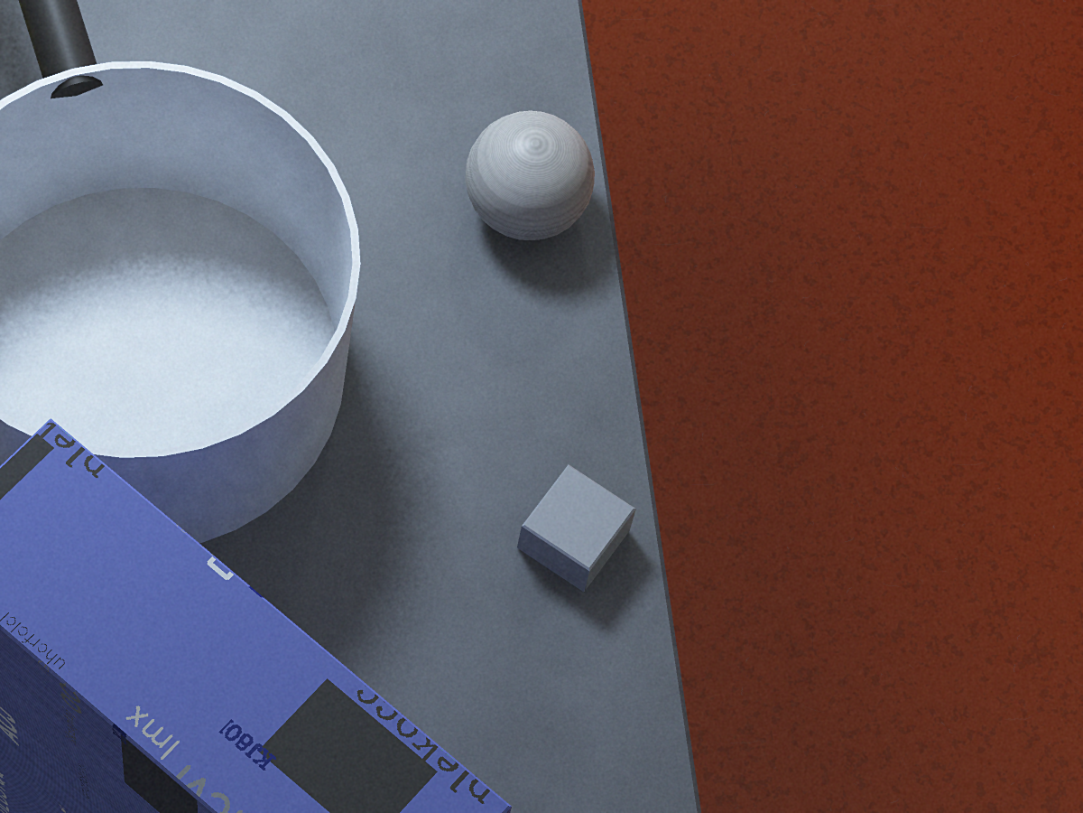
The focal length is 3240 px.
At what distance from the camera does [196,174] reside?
1331 millimetres

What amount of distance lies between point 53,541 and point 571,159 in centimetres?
40.5

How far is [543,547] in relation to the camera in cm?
127.7

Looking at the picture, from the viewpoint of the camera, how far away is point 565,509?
127.8cm

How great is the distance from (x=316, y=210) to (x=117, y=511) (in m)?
0.331

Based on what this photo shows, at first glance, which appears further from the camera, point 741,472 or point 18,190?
point 741,472

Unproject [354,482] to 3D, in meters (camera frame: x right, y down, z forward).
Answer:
(-0.075, 0.031, 1.300)

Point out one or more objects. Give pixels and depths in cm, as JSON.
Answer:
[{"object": "block", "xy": [576, 527], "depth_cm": 127.4}]

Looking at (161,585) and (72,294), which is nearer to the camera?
(161,585)

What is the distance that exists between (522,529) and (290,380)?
0.117 metres

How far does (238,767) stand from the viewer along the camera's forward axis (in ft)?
3.106

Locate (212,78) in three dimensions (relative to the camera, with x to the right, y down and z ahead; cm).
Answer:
(-12.8, -12.8, 126.4)

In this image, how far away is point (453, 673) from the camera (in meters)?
1.269

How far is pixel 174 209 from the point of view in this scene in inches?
52.80

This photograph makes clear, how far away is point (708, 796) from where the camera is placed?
84.00 inches

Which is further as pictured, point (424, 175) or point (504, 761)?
point (424, 175)

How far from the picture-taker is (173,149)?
1316 millimetres

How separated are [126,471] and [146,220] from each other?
16.7 cm
